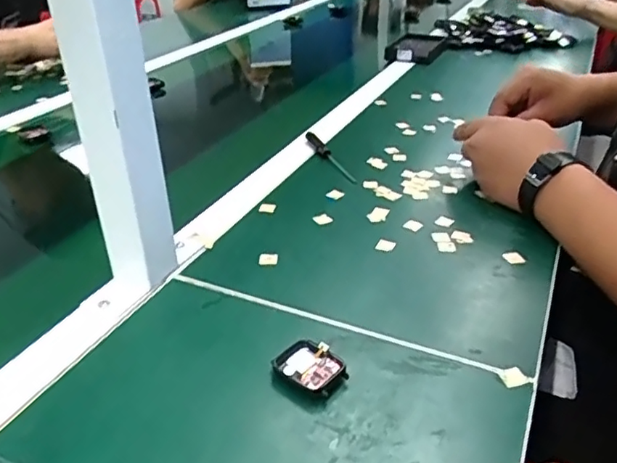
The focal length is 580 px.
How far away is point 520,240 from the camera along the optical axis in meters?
0.541

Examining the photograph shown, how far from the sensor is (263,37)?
157.3cm

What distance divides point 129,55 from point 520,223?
38.9cm

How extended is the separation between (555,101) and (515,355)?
1.302ft

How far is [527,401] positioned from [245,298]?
0.729 feet

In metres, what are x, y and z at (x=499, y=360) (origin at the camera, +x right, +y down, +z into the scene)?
(0.137, 0.092, 0.413)

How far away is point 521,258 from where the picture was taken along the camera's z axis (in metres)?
0.512

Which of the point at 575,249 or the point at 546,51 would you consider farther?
the point at 546,51

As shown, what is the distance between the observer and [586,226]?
486mm

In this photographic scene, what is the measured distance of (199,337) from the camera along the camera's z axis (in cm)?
43.2

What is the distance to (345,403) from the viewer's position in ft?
1.220

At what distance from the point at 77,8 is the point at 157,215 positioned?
161 millimetres

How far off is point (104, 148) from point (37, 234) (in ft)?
3.359

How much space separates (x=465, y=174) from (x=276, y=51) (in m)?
1.074

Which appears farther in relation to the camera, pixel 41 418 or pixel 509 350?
pixel 509 350

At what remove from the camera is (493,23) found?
1.152m

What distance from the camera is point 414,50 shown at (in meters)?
1.076

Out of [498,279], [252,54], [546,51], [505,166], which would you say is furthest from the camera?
[252,54]

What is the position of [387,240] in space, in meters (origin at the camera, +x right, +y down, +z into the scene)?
(0.073, 0.008, 0.537)

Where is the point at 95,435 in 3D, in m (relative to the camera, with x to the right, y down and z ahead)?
(-0.133, 0.127, 0.358)

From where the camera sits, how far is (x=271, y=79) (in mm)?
1777

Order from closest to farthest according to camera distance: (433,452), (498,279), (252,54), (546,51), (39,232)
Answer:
(433,452) < (498,279) < (546,51) < (39,232) < (252,54)

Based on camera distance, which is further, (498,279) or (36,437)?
(498,279)
